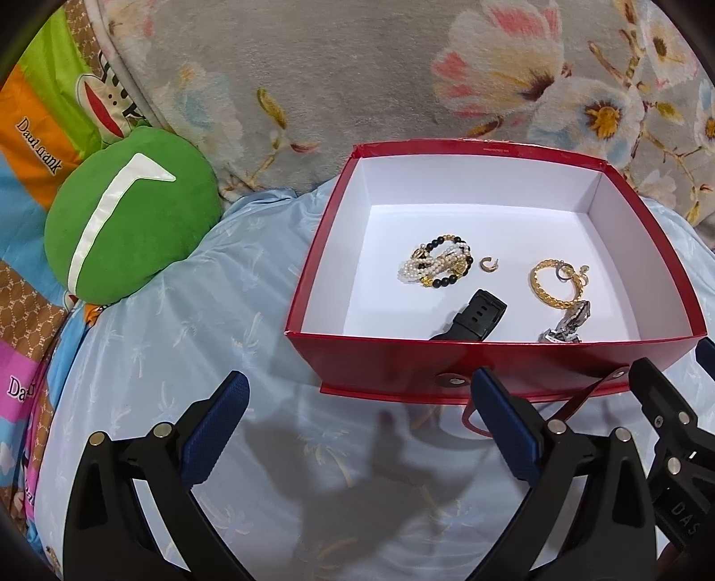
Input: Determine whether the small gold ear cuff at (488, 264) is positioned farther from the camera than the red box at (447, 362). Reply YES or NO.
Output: YES
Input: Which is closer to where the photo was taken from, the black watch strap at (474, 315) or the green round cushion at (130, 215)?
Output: The nearer one is the black watch strap.
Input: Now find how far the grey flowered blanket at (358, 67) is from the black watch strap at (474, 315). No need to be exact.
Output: I get 30 centimetres.
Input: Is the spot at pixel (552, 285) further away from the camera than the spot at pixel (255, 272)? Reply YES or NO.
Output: NO
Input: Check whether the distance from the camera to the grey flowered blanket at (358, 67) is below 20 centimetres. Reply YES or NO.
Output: NO
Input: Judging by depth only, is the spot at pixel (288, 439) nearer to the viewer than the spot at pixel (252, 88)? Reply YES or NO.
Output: YES
